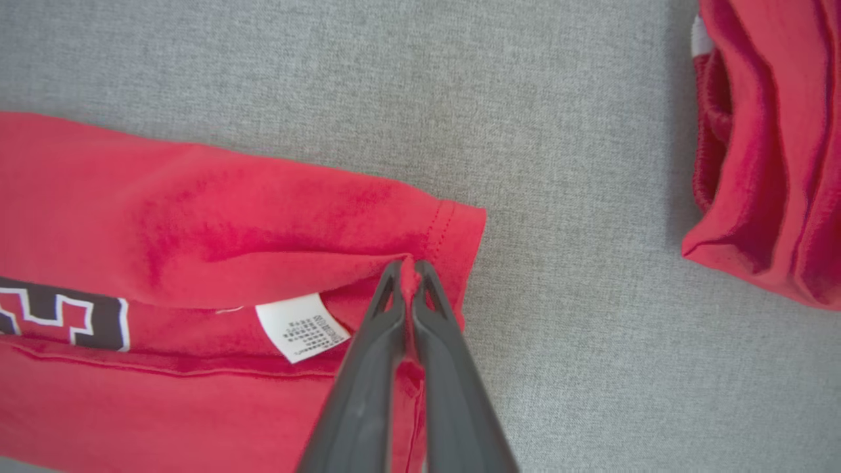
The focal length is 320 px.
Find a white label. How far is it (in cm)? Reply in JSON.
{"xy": [301, 334], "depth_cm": 12.4}
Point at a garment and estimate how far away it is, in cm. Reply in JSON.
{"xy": [198, 217], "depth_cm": 11.8}
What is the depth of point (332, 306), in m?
0.122
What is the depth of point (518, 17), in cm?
13.5
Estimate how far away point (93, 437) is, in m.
0.136
